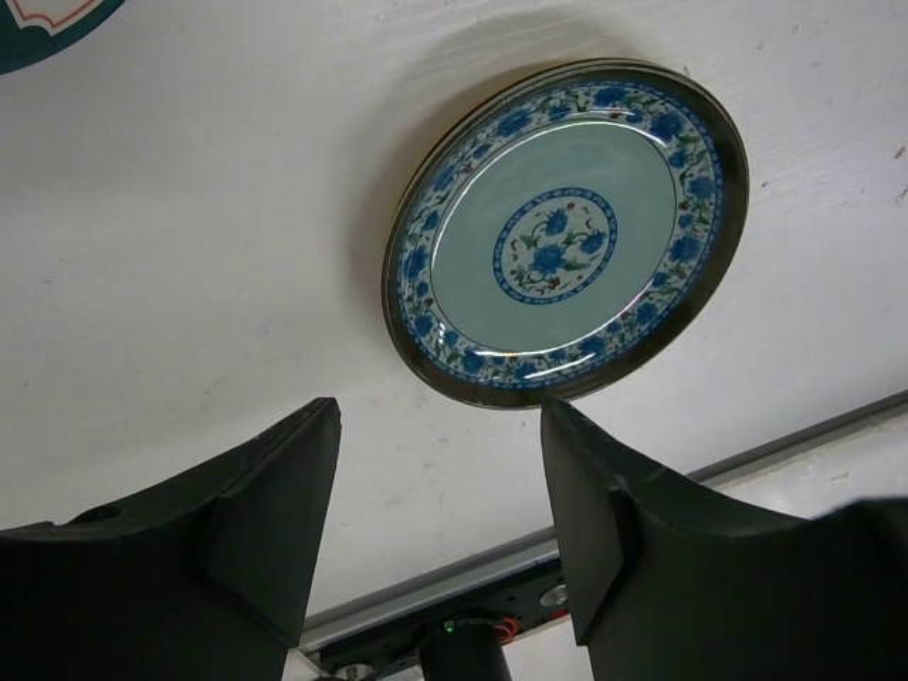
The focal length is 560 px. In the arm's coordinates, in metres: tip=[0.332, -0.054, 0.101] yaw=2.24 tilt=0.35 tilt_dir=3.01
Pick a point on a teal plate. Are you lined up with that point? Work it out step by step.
Teal plate: pixel (39, 29)
Spot straight below the gripper: (395, 285)
Offset right in the image ≈ -0.080 m
Offset up in the image ≈ 0.085 m
Image right, in the arm's axes = (cos(yaw), sin(yaw)) = (cos(2.24), sin(2.24)) = (-0.620, 0.784)
Image up, in the arm's axes = (-sin(yaw), cos(yaw)) = (-0.784, -0.620)
Move = offset right × image right + offset up × image up = -0.080 × (-0.620, 0.784) + 0.085 × (-0.784, -0.620) = (-0.017, -0.115) m
New position = tip + move = (0.332, -0.054) + (-0.017, -0.115) = (0.315, -0.169) m
Distance to move = √((-0.017)² + (-0.115)²) = 0.116 m
Lined up (within 0.02 m)? 0.116 ≥ 0.02, so no
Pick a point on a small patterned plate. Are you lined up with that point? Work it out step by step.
Small patterned plate: pixel (569, 226)
Spot straight below the gripper: (395, 285)
Offset right in the image ≈ 0.072 m
Offset up in the image ≈ 0.008 m
Image right, in the arm's axes = (cos(yaw), sin(yaw)) = (cos(2.24), sin(2.24)) = (-0.620, 0.784)
Image up, in the arm's axes = (-sin(yaw), cos(yaw)) = (-0.784, -0.620)
Move = offset right × image right + offset up × image up = 0.072 × (-0.620, 0.784) + 0.008 × (-0.784, -0.620) = (-0.051, 0.051) m
New position = tip + move = (0.332, -0.054) + (-0.051, 0.051) = (0.281, -0.003) m
Distance to move = √((-0.051)² + 0.051²) = 0.072 m
Lined up (within 0.02 m)? 0.072 ≥ 0.02, so no
